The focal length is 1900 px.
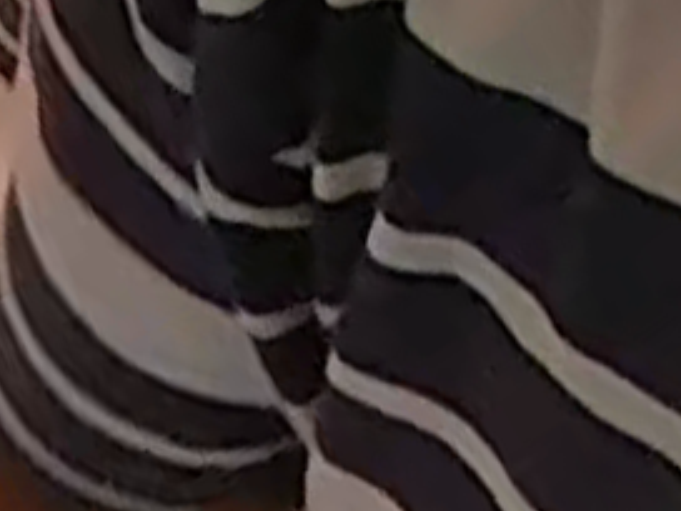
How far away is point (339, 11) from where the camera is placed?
0.834ft

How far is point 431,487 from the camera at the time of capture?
287mm

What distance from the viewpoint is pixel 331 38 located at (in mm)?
257

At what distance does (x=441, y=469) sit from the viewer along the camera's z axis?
0.928 ft

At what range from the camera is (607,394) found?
0.828 ft

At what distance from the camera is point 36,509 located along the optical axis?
0.452 m

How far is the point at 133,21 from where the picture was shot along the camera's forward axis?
0.958ft

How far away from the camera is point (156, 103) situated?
294 millimetres
